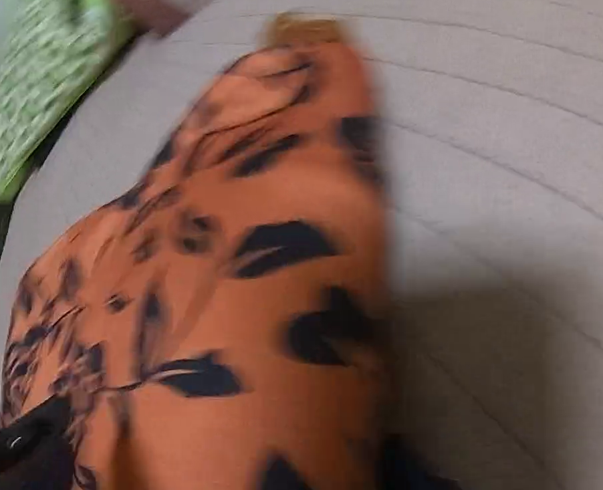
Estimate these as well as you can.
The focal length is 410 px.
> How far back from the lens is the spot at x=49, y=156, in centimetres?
About 77 cm.
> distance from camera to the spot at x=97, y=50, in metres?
I'd say 0.59 m.
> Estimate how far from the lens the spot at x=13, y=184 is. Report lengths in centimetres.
Looks like 78 cm.
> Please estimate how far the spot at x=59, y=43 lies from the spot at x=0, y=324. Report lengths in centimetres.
roughly 54 cm
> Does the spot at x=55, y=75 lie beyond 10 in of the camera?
yes
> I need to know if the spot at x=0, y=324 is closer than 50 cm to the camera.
no
